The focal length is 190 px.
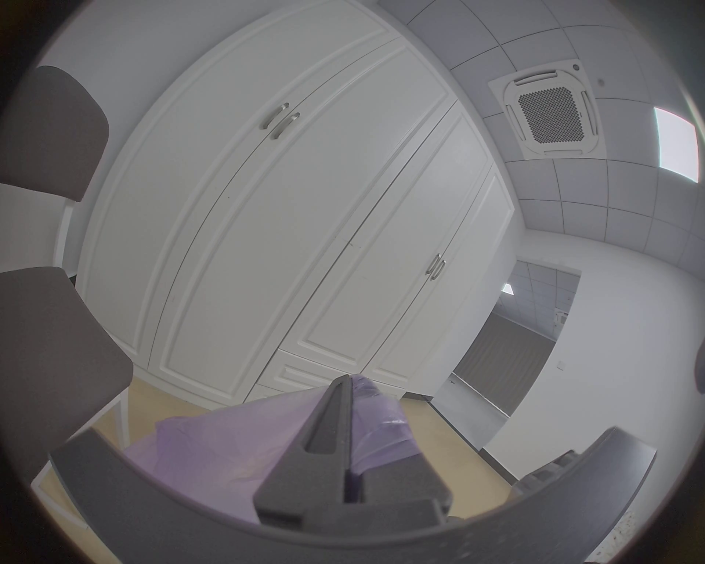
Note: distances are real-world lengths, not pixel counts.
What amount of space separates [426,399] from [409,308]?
85.84 inches

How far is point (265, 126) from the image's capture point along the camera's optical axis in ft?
1.352

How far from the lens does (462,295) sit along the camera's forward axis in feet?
3.124

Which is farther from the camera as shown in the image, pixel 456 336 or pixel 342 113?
pixel 456 336

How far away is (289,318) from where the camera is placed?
2.008 feet

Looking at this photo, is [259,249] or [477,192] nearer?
[259,249]

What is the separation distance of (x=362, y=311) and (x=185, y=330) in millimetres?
626

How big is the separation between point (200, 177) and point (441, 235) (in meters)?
0.893

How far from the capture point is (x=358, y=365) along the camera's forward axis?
796mm

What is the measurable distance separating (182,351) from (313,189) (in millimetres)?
687

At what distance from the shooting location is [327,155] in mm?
509

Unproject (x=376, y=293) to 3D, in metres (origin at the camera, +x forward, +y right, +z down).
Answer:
(0.719, 0.090, 0.039)

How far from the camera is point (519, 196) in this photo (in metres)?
1.888

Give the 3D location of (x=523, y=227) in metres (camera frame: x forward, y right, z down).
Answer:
(2.167, 2.530, -0.817)

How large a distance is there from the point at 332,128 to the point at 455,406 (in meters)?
3.865

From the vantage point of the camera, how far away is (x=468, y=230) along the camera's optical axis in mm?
833

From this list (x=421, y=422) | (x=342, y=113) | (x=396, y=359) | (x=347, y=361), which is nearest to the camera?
(x=342, y=113)

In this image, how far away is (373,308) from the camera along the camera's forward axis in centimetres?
73.6

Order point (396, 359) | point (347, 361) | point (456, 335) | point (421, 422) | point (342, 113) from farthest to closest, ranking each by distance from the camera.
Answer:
point (456, 335) → point (421, 422) → point (396, 359) → point (347, 361) → point (342, 113)

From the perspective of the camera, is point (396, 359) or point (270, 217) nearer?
point (270, 217)

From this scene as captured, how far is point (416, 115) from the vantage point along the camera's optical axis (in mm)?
567

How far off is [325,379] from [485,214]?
1.139m

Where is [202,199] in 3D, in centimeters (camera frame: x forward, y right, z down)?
(41.2, -41.0, -22.9)
